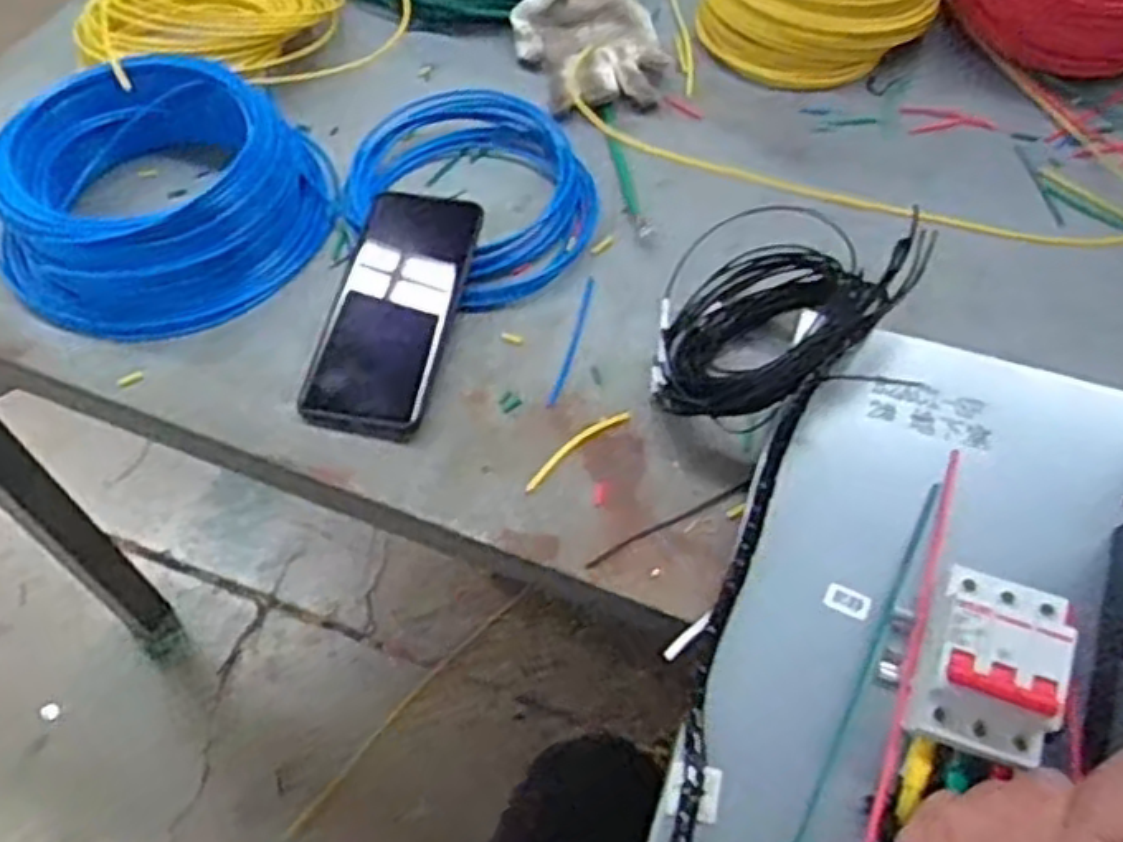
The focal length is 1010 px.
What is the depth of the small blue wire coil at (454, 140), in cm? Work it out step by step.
Edges: (380, 122), (577, 260)
Real size: about 16.5 cm
Size in pixels = sqrt((577 - 380)^2 + (260 - 122)^2) = 241 px
Distance = focal length * real size / size in pixels = 1010 * 16.5 / 241 = 69.1 cm
